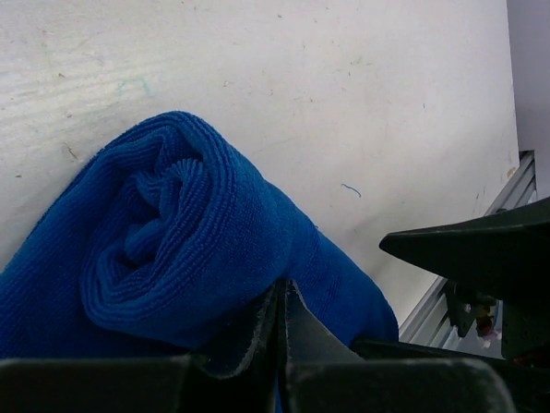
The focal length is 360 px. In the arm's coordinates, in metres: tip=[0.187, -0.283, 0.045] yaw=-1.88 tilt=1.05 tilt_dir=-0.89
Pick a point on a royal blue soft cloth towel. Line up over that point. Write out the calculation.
Royal blue soft cloth towel: pixel (169, 233)
Spot straight below the gripper: (226, 272)
Error right in the image ~ -0.050 m
Error up in the image ~ 0.023 m
Image right, in the arm's axes = (cos(yaw), sin(yaw)) = (cos(-1.88), sin(-1.88)) = (-0.304, -0.953)
Image up, in the arm's axes = (-sin(yaw), cos(yaw)) = (0.953, -0.304)
Move = error right * image right + error up * image up = -0.050 * (-0.304, -0.953) + 0.023 * (0.953, -0.304) = (0.037, 0.041) m
New position = tip + move = (0.187, -0.283) + (0.037, 0.041) = (0.224, -0.242) m
Length of the move = sqrt(0.037**2 + 0.041**2) = 0.055 m
Lined up before the move (within 0.02 m)? 0.055 >= 0.02, so no
